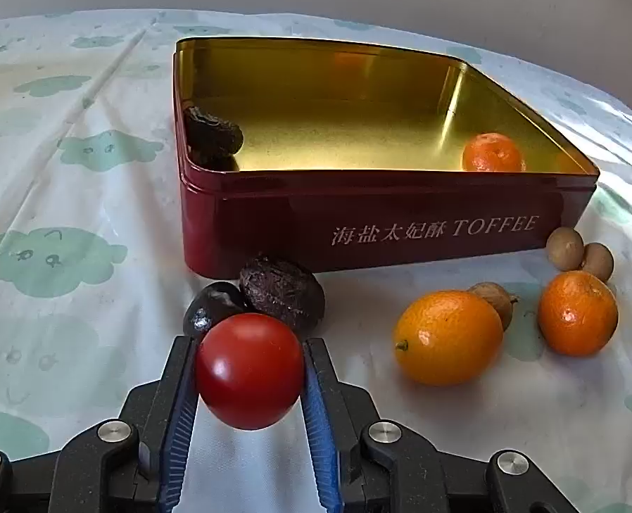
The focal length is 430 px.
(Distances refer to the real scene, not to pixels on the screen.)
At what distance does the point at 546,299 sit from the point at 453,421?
0.249 feet

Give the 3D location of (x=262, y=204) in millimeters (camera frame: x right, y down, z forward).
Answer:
(-19, -19, 156)

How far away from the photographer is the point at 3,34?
0.387 m

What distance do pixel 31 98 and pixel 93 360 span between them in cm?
25.6

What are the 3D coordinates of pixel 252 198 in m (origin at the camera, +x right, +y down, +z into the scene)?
(-0.023, -0.021, 0.153)

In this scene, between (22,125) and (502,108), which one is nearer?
(22,125)

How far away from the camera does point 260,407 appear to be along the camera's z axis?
0.103 metres

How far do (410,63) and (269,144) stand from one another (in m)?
0.148

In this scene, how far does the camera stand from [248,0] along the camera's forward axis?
59.7cm

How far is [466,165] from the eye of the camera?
250 mm

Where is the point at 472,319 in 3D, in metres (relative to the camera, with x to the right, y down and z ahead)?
(0.054, 0.022, 0.141)

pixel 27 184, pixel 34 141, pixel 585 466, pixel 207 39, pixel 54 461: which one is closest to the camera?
pixel 54 461

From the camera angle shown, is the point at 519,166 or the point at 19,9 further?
the point at 19,9

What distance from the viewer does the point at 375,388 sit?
152mm

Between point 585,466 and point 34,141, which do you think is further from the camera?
point 34,141

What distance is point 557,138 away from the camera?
24.6cm

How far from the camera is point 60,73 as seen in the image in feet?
1.014

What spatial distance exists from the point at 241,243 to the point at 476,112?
251mm

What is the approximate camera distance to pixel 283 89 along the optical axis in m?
0.306

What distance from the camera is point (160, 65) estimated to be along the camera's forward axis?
0.341 meters

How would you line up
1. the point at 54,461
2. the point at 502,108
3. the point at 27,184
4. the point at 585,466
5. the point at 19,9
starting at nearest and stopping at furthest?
the point at 54,461, the point at 585,466, the point at 27,184, the point at 502,108, the point at 19,9

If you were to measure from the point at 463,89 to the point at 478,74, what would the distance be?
2.3cm

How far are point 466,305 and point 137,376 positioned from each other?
4.57 inches
